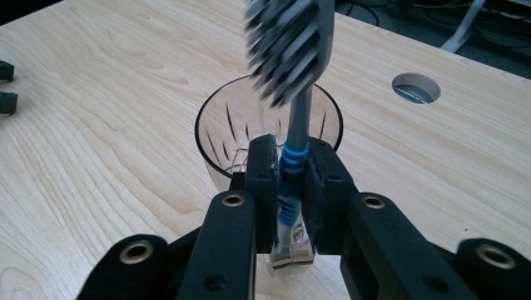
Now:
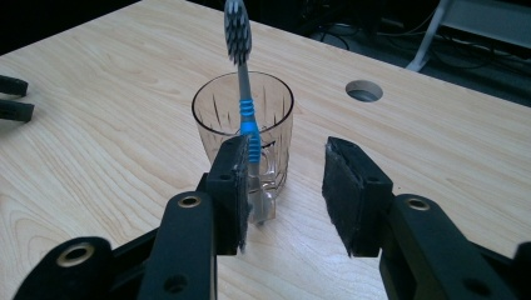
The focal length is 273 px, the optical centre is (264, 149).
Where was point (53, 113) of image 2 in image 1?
[41, 103]
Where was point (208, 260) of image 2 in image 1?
on the gripper
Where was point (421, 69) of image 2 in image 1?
[459, 48]
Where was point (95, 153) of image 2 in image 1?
[86, 158]
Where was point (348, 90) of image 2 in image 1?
[394, 85]
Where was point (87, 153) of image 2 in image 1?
[76, 158]
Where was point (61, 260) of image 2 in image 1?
on the gripper
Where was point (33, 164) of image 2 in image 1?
[14, 169]
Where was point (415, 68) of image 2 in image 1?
[452, 46]
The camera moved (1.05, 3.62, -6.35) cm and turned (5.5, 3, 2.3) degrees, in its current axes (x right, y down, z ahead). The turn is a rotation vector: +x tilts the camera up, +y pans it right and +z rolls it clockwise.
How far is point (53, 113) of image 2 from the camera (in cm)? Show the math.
Same point in image 1: (41, 103)
Lens distortion: small
With the camera's turn undone = (41, 103) rotated by (-5.5, -3, -2.3) degrees = (17, 138)
Disparity in x = 17 - 53 = -36 px
Pixels from centre = 17 - 264 = -247 px
Depth = (focal length * move right - pixels from centre * move ahead) / disparity = (273 * 1.05 - (-247) * (-6.35)) / (-36) = (286.65 - 1568.45) / (-36) = -1281.8 / (-36) = 35.6 cm
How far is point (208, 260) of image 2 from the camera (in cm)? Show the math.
Same point in image 1: it moves with the camera, so can't triangulate
Depth: about 5.2 cm
